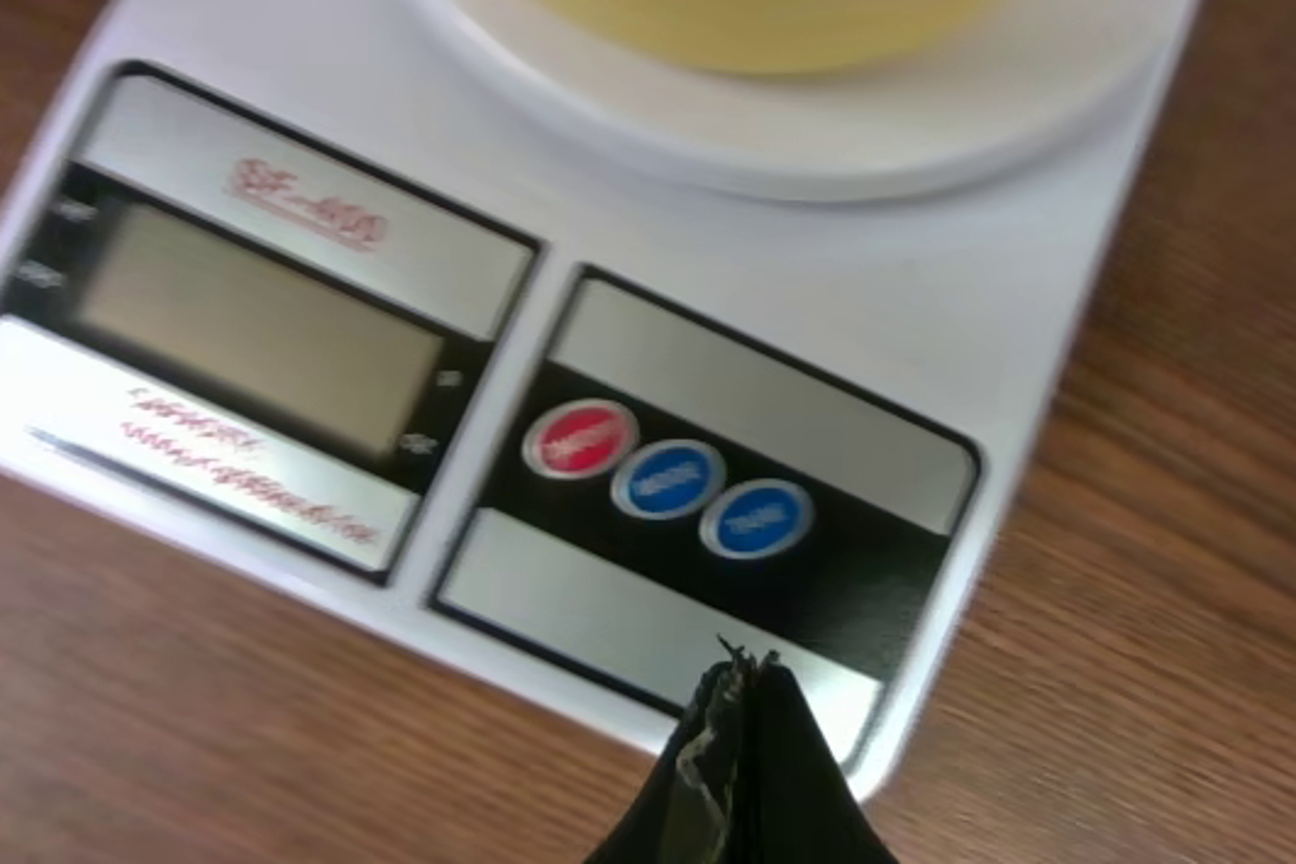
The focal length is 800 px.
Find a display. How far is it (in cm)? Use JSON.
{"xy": [262, 328], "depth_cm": 11.5}
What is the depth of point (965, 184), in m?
0.12
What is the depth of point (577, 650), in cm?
11.6
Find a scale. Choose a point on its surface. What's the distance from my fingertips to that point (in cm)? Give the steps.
Where the fingertips would meet: at (757, 706), depth ≈ 9.5 cm
Scale: at (1009, 277), depth ≈ 12.4 cm
Forward = object depth − fingertip depth = 12.4 − 9.5 = 2.9 cm
Right of the fingertips ≈ 3.9 cm
Down from the fingertips ≈ -5.7 cm
Distance = √(forward² + right² + down²) = √(2.9² + 3.9² + (-5.7)²) = 7.5 cm
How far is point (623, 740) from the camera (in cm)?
11.7
